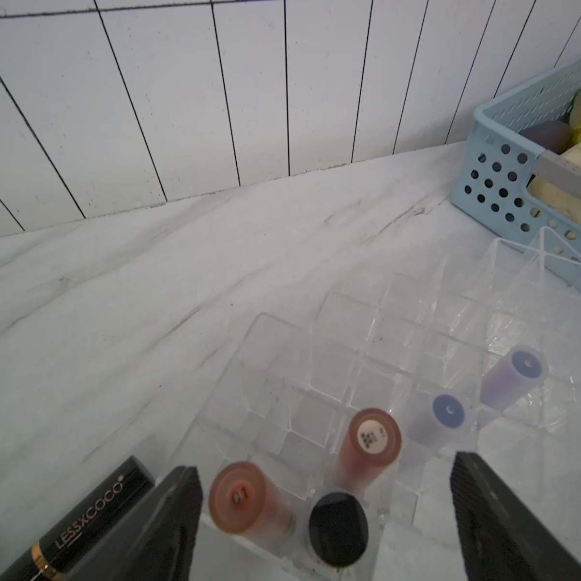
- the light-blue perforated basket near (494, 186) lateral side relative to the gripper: right
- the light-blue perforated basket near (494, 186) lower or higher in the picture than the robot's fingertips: higher
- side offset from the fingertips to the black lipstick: right: 1.0 centimetres
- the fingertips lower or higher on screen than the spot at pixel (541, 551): higher
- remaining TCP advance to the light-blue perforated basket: 22.3 centimetres
